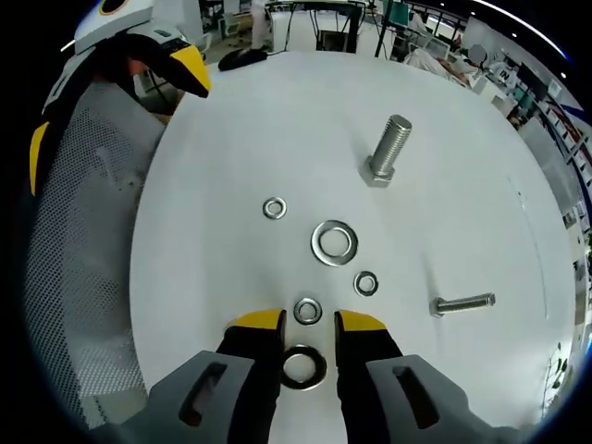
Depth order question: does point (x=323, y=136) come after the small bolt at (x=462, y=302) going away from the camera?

Yes.

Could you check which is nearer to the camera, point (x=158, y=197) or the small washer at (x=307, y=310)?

small washer at (x=307, y=310)

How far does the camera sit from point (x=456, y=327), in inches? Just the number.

4.4

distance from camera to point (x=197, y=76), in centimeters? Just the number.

8.0

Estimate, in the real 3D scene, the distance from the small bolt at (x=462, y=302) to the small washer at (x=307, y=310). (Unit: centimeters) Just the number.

10.8

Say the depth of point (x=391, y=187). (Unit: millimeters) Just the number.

165

